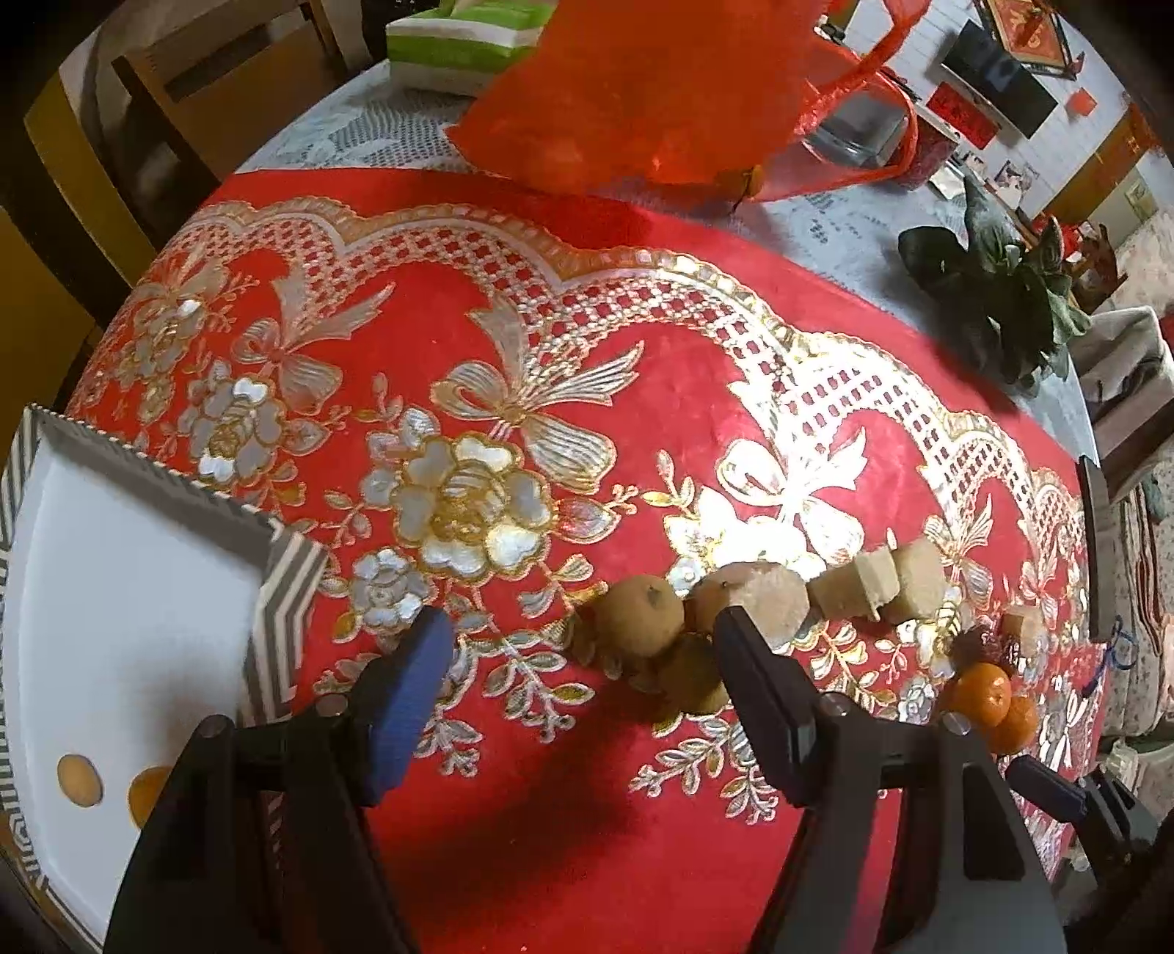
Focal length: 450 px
- To grasp the tan round fruit @ (637, 614), what opening width is needed?
- Around 0.024 m
- From the camera, how far is the red cloth @ (523, 842)?
- Around 0.112 m
